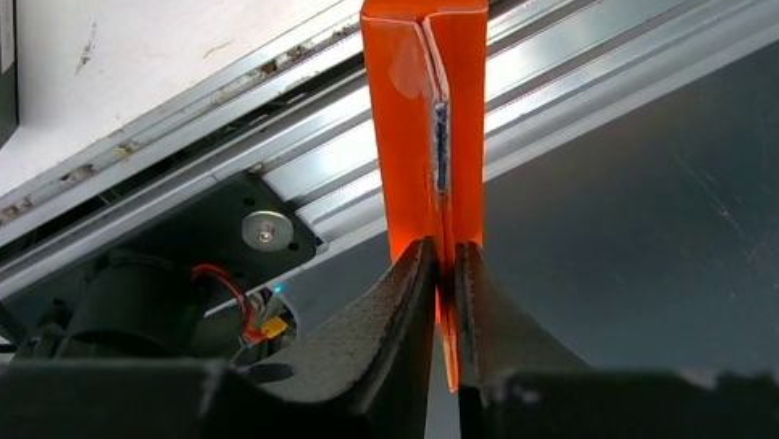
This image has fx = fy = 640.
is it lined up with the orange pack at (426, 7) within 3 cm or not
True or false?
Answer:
false
